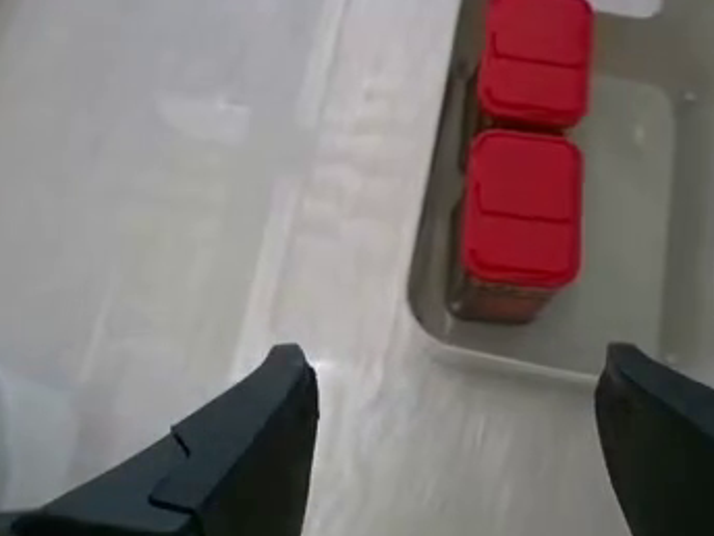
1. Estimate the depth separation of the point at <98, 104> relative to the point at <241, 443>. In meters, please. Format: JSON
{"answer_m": 0.318}
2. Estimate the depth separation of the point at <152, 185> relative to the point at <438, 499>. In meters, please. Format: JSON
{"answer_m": 0.053}
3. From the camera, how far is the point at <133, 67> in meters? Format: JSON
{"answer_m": 0.396}
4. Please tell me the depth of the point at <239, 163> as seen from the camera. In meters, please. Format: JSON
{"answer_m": 0.376}
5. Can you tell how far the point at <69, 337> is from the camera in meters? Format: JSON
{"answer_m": 0.353}
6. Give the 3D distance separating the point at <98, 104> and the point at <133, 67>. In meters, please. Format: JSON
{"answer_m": 0.030}
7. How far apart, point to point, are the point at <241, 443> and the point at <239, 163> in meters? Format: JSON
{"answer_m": 0.318}
